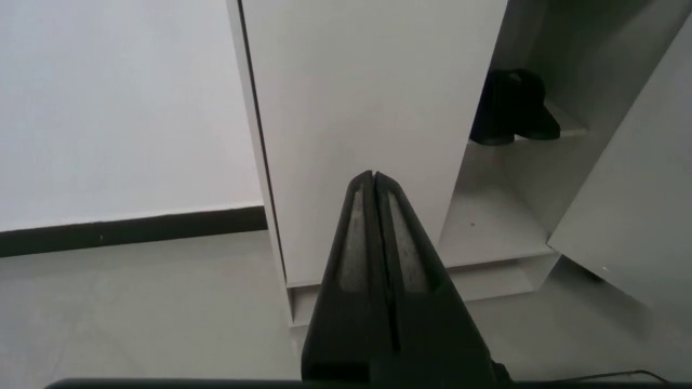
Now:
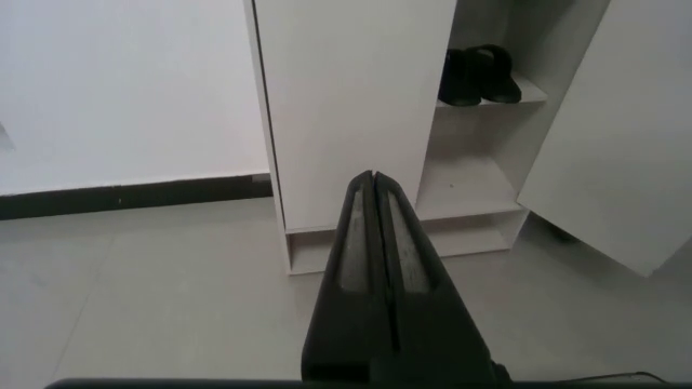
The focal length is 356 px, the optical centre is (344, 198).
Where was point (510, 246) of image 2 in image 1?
[537, 289]
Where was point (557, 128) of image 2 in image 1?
[603, 169]
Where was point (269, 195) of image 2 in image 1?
[264, 227]
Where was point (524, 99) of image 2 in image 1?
[563, 135]
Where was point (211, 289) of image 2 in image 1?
[200, 344]
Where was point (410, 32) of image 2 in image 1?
[440, 70]
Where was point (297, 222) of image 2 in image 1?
[298, 274]
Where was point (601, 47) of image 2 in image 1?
[668, 80]
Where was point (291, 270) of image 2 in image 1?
[293, 322]
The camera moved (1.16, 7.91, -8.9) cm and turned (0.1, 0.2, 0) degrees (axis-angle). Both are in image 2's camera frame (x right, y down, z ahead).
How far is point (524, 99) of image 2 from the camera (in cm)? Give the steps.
In image 1: (563, 135)
Lens distortion: small
With the camera's turn undone = (563, 135) rotated by (-0.1, -0.2, 0) degrees = (561, 136)
Parallax in x = 561 − 524 = 37 px
Pixels from centre = 561 − 344 = 217 px
Depth = (focal length × move right − pixels from centre × move ahead) ÷ parallax = (356 × 1.16 − 217 × (-8.9)) ÷ 37 = (412.96 − (-1931.3)) ÷ 37 = 2344.26 ÷ 37 = 63.4 cm
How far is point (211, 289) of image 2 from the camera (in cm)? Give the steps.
In image 1: (200, 344)
Lens distortion: small
With the camera's turn undone = (200, 344) rotated by (-0.1, -0.2, 0) degrees = (198, 345)
Parallax in y = 345 − 289 = 56 px
Pixels from centre = 345 − 198 = 147 px
Depth = (focal length × move down − pixels from centre × move ahead) ÷ parallax = (356 × 7.91 − 147 × (-8.9)) ÷ 56 = (2815.96 − (-1308.3)) ÷ 56 = 4124.26 ÷ 56 = 73.6 cm
